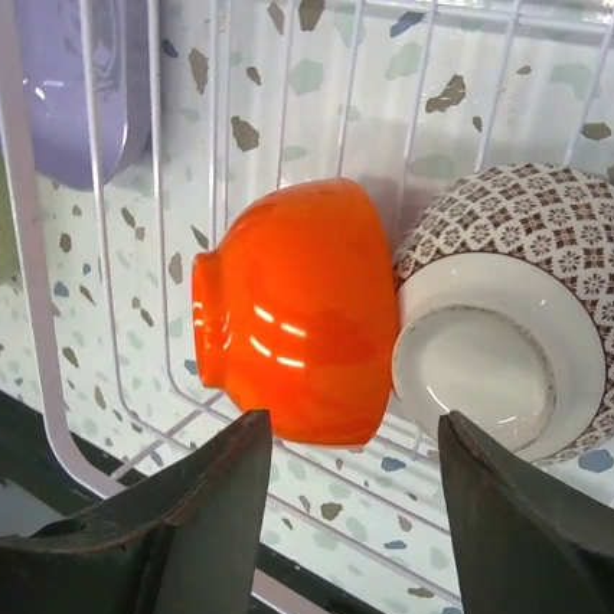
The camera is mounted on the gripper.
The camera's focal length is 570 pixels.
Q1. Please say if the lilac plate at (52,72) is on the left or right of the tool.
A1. left

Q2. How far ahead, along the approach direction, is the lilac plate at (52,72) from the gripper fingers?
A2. approx. 265 millimeters

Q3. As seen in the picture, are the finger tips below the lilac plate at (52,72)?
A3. yes

